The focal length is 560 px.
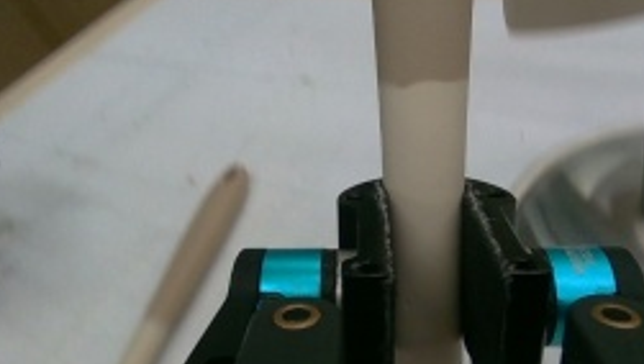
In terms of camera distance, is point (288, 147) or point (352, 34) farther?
point (352, 34)

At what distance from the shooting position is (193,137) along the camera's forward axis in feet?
1.430

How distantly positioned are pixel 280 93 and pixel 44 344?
233mm

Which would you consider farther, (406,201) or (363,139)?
(363,139)

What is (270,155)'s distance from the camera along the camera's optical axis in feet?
1.265

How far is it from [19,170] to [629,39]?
1.582 ft

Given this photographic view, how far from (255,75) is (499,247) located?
417 millimetres

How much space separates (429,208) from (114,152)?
0.412m

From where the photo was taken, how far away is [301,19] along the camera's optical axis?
1.703 ft

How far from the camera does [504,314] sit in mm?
70

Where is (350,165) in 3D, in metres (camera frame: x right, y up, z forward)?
(0.018, 0.010, 0.347)

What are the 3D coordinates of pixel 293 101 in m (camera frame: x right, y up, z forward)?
(-0.020, 0.060, 0.423)

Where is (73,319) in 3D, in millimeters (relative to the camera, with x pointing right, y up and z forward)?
(-146, -81, 336)

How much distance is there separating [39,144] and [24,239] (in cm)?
13.0

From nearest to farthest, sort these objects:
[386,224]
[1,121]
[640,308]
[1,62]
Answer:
[640,308] < [386,224] < [1,121] < [1,62]

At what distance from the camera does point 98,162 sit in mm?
457

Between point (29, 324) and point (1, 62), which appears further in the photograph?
point (1, 62)

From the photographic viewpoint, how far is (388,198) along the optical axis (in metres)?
0.096

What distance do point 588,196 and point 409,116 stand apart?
203 mm

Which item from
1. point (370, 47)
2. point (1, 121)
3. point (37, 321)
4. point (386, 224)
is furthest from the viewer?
point (1, 121)

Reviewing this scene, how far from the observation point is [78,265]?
37.2cm

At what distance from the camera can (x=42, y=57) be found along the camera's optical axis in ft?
6.396

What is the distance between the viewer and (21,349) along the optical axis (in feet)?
1.091
